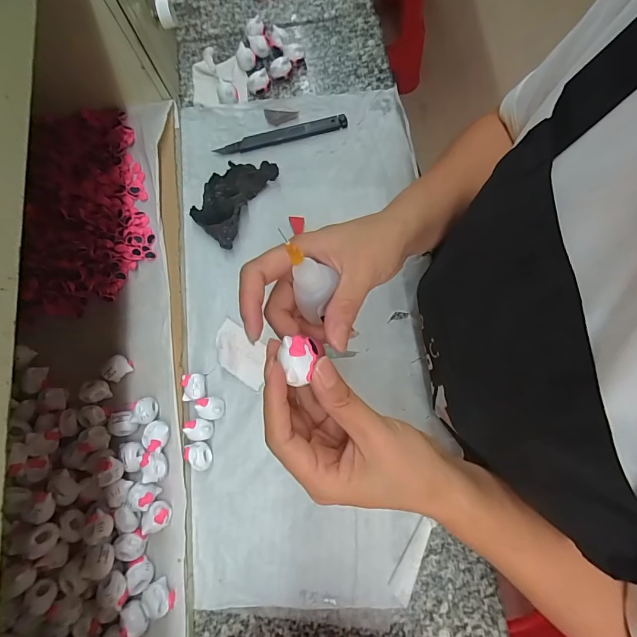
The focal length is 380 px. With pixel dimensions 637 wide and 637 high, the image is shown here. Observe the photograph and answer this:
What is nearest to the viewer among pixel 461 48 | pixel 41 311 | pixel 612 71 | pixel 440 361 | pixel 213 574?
pixel 612 71

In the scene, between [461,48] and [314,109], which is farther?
[461,48]

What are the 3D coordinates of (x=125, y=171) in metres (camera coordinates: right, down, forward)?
(-0.206, -0.157, 0.404)

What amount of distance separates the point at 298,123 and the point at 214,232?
0.159 metres

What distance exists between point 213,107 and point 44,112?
18.2 centimetres

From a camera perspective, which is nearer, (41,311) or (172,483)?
(172,483)

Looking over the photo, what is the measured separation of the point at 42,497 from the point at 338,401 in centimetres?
26.6

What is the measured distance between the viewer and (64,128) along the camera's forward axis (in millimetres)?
418

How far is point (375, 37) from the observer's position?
45.6cm

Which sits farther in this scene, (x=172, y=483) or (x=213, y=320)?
(x=213, y=320)

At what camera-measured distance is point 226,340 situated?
37.4 cm

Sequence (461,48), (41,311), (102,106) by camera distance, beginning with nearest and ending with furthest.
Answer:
1. (41,311)
2. (102,106)
3. (461,48)

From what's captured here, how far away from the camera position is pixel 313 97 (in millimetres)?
439

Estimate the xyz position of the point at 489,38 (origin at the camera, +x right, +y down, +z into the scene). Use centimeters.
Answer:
(63.1, -103.5, 142.1)

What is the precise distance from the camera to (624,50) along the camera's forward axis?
175 millimetres

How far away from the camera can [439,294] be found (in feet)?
0.963

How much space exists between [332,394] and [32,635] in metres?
0.332

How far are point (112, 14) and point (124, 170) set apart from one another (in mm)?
135

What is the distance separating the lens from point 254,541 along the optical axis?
0.341 metres

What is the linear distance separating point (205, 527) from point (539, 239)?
0.348 metres

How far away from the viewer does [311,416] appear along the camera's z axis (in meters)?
0.242

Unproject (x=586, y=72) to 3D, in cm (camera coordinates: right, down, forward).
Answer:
(12.8, -11.8, 18.5)

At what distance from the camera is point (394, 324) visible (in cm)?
37.9
